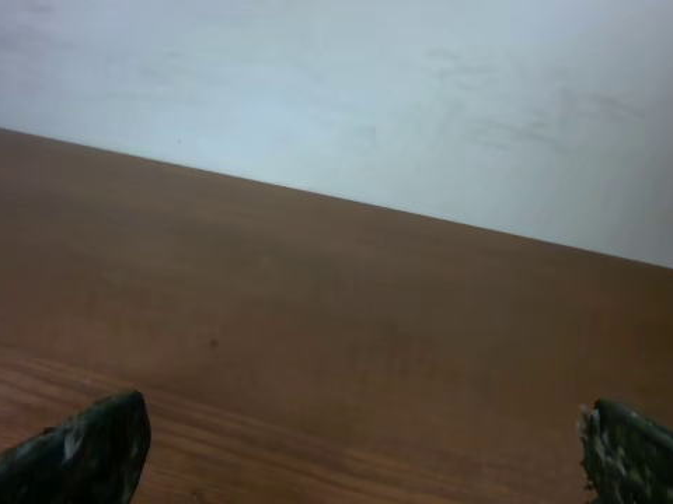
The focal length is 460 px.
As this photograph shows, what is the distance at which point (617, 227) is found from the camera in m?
0.57

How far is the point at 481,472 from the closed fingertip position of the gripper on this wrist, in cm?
23.0

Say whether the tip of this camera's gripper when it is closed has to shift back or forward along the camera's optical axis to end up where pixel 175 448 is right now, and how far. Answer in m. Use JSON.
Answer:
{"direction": "forward", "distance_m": 0.182}

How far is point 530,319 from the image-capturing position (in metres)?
0.43

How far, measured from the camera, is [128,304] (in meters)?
0.39

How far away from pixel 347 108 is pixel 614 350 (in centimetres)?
40.9

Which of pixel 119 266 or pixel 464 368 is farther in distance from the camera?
pixel 119 266

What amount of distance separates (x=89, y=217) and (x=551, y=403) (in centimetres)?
48.7

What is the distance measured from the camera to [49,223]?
1.591 ft

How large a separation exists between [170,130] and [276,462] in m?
0.52

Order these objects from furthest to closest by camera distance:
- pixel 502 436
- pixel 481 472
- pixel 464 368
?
pixel 464 368
pixel 502 436
pixel 481 472

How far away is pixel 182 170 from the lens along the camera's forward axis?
0.66 m

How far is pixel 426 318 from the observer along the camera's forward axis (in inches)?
16.45

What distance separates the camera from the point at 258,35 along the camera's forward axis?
56.5cm

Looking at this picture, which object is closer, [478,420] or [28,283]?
[478,420]

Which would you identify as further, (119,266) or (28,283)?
(119,266)

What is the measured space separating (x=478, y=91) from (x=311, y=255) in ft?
0.93

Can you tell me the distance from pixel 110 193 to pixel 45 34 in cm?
25.5

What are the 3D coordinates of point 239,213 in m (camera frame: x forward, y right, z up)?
(0.558, -0.115, 0.046)

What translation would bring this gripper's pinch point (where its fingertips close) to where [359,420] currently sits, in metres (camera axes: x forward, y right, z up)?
(0.212, 0.009, -0.079)

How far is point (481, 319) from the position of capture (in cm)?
42.6

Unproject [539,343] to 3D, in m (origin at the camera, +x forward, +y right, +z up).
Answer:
(0.403, 0.186, -0.084)

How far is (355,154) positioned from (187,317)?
0.33 m

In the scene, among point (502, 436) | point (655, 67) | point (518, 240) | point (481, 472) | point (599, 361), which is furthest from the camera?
point (518, 240)

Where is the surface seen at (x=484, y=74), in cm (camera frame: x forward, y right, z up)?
(52.5, 17.6, 21.0)

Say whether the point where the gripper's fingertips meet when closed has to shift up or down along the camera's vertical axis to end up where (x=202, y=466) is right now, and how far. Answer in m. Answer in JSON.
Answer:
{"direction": "down", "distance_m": 0.089}

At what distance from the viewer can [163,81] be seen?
620 millimetres
